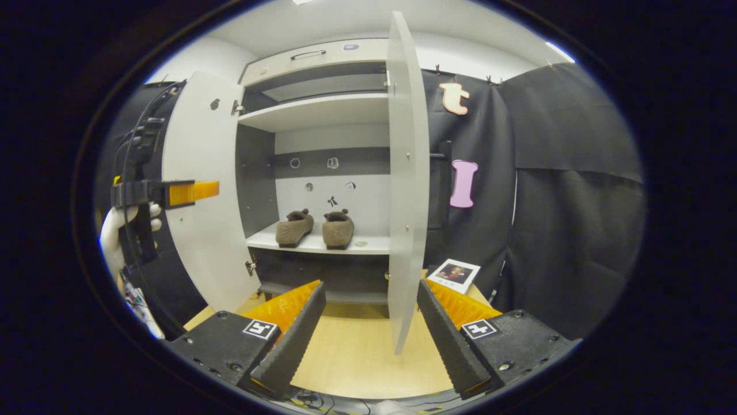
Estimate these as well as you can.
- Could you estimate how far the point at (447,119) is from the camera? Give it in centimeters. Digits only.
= 87.4
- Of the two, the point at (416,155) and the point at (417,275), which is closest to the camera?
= point at (416,155)
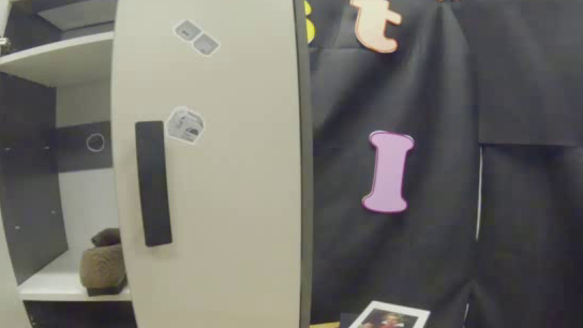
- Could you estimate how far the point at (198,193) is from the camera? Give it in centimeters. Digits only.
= 41.5
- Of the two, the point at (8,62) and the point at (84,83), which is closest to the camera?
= point at (8,62)
